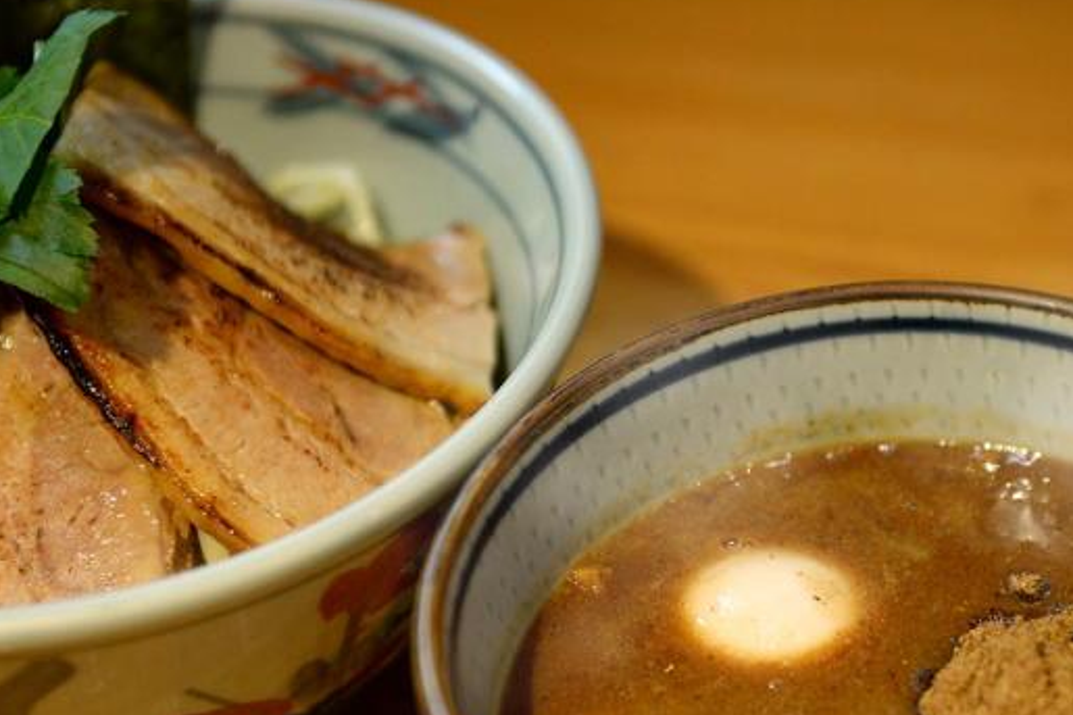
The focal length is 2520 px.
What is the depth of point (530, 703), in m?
0.416
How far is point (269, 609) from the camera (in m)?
0.423
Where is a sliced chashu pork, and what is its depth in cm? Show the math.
Location: (286, 251)
Edges: (69, 117), (490, 372)
Size in the image = sqrt((490 - 69)**2 + (372 - 117)**2) = 492 px
Real size ~ 9.7 cm
Distance = focal length * real size / size in the image = 2520 * 9.7 / 492 = 49.7 cm
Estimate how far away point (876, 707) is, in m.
0.411
